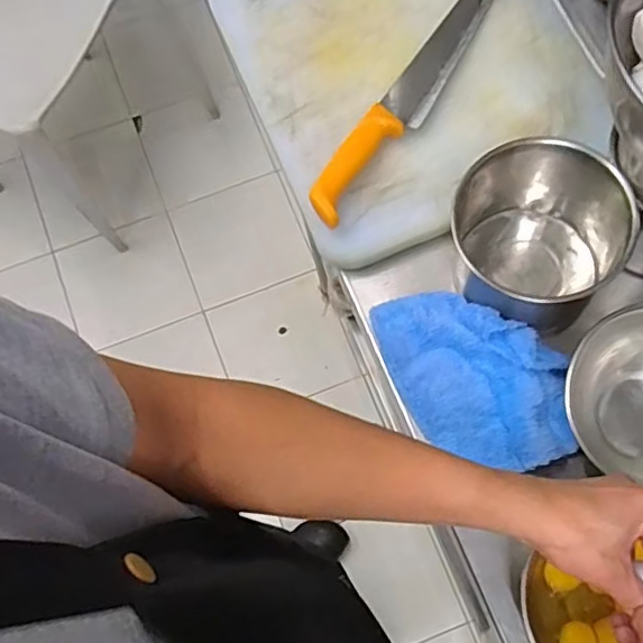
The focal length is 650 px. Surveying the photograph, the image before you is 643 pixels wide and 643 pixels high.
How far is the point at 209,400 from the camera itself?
376 mm

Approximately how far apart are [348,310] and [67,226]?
2.739 feet

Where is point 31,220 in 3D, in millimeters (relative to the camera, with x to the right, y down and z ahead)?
(-746, -245, 1819)

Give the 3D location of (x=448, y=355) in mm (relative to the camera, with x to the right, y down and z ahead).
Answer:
(121, 34, 607)

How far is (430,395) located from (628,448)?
189mm

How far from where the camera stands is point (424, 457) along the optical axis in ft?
1.284

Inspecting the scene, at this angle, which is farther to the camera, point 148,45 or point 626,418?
point 148,45

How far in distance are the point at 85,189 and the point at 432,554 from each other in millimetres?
1275

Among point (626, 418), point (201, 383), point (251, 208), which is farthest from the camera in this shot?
point (251, 208)

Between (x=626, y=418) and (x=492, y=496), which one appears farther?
(x=626, y=418)

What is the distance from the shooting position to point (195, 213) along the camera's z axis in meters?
1.713

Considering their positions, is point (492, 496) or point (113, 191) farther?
point (113, 191)

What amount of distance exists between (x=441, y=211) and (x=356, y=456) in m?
0.353

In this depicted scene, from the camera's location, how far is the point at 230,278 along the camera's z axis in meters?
1.623

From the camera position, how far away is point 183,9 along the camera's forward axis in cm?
184.0

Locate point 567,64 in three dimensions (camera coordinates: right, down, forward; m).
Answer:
(0.263, -0.266, 0.716)

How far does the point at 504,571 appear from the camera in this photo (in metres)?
0.561

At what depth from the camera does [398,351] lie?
619 mm

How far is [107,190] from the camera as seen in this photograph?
70.31 inches

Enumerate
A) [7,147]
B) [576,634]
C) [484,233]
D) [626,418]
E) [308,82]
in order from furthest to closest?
[7,147] → [308,82] → [484,233] → [626,418] → [576,634]

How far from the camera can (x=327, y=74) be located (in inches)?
29.16

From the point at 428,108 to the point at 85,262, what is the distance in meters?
1.224

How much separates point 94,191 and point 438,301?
54.56 inches
